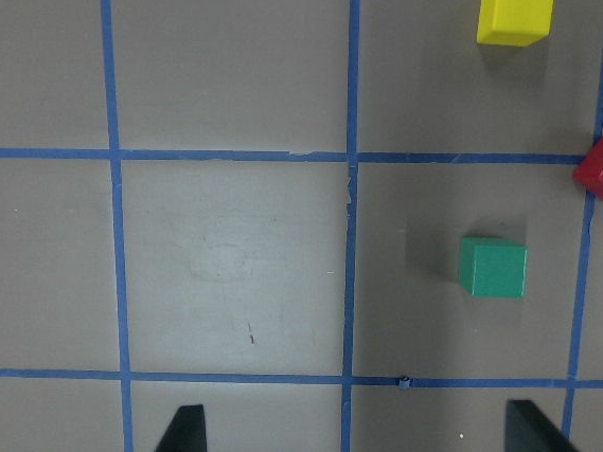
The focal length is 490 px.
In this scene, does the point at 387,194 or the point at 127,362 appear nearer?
the point at 387,194

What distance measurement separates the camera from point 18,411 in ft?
1.810

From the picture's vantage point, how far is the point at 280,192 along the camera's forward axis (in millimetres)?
502

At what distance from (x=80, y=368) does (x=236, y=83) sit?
13.84 inches

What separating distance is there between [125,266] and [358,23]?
341 millimetres

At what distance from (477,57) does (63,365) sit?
1.771ft

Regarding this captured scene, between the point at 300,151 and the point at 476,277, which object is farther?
the point at 300,151

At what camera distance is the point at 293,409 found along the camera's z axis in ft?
1.762

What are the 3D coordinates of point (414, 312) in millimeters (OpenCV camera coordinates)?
(120, 92, 514)

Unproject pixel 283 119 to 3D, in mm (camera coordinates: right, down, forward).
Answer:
(-18, -107, 490)

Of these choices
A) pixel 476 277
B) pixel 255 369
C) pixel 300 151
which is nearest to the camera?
pixel 476 277

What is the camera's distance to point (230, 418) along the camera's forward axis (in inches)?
21.34

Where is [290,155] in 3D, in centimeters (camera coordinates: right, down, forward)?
(-1.1, -7.2, 49.6)

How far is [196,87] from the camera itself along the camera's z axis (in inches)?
19.29

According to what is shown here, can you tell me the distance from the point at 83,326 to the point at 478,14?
0.515 meters

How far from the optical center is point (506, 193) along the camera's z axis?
0.491 meters

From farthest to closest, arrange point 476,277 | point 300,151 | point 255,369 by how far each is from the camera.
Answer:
point 255,369 → point 300,151 → point 476,277

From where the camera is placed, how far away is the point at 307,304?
518mm

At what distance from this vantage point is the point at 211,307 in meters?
0.524

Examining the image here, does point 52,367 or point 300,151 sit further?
point 52,367

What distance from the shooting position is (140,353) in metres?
0.535

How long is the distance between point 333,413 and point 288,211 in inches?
9.02

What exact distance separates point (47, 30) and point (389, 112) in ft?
1.132
